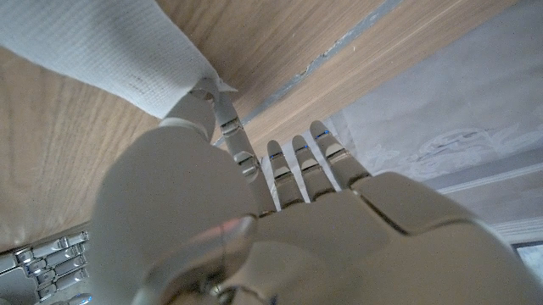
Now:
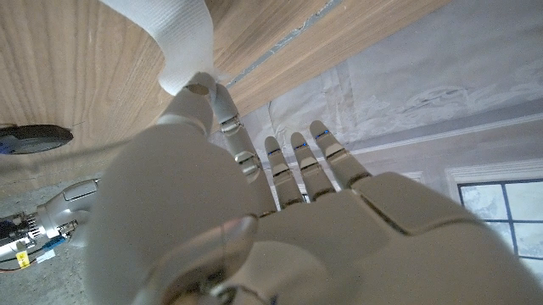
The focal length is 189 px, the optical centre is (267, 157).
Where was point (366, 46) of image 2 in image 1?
[362, 94]
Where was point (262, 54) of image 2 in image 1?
[255, 107]
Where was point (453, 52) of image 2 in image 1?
[459, 95]
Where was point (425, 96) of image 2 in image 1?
[439, 141]
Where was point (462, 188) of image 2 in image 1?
[519, 249]
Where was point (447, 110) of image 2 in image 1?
[470, 155]
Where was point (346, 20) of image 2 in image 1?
[351, 65]
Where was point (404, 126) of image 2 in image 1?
[423, 176]
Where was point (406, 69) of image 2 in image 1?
[411, 114]
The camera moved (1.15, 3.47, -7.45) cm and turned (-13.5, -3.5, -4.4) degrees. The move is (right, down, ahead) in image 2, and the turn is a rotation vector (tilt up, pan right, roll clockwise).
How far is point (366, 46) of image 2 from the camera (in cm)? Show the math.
In image 1: (362, 94)
Lens distortion: small, but non-square pixels can throw off triangulation
Depth ≈ 40.2 cm
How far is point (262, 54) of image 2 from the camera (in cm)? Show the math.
In image 1: (255, 107)
Lens distortion: small, but non-square pixels can throw off triangulation
Depth ≈ 26.6 cm
